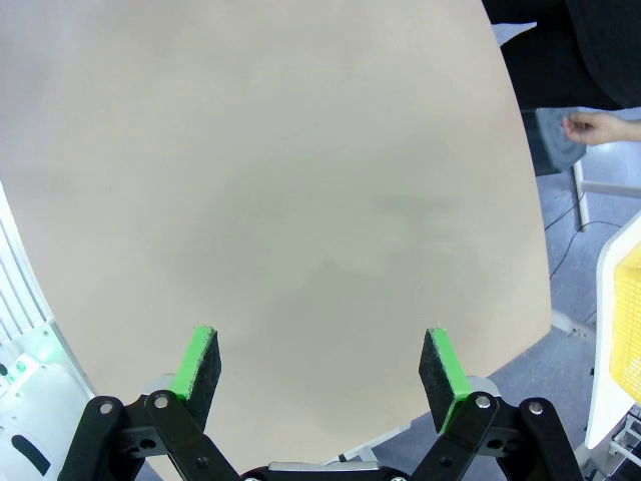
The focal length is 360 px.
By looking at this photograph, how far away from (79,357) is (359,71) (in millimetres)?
424

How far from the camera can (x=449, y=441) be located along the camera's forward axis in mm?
75

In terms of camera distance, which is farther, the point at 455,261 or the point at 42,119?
the point at 455,261

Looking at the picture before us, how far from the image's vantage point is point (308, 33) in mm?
320

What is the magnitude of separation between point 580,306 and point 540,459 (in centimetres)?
217.8

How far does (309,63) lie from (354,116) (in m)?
0.070

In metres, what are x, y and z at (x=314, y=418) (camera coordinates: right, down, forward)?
(-0.009, 0.203, 0.401)

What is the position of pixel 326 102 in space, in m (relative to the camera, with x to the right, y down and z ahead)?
(0.004, -0.143, 0.338)

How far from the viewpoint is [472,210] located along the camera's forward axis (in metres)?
0.402

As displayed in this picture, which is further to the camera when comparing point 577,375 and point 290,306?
point 577,375

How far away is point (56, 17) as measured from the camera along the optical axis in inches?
9.70

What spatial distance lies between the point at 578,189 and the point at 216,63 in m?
1.872

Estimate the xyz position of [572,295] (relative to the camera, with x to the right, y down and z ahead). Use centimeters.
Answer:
(137.6, 25.9, 165.2)

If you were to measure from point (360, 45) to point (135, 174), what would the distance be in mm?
258

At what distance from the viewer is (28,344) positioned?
1.326 feet

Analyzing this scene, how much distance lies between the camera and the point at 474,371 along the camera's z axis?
1.478 feet

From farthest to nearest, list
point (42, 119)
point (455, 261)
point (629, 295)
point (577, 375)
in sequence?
1. point (577, 375)
2. point (629, 295)
3. point (455, 261)
4. point (42, 119)

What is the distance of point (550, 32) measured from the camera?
55.7 cm

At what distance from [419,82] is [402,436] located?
1.619 metres

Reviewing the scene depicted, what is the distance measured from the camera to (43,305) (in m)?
0.407

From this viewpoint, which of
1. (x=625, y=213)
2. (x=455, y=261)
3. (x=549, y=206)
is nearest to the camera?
(x=455, y=261)

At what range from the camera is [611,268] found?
50.3 cm

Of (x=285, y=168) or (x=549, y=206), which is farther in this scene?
(x=549, y=206)
